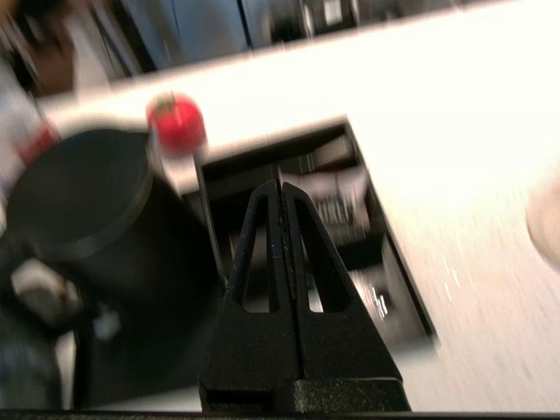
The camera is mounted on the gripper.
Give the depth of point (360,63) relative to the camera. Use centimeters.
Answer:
About 52.6 cm.
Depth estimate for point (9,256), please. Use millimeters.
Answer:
About 251 mm.
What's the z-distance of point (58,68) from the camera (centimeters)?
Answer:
About 107.3 cm.
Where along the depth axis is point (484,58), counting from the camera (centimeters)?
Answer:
About 50.0 cm.
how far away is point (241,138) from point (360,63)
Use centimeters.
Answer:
About 19.3 cm.
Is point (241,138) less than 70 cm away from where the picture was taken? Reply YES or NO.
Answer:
YES.
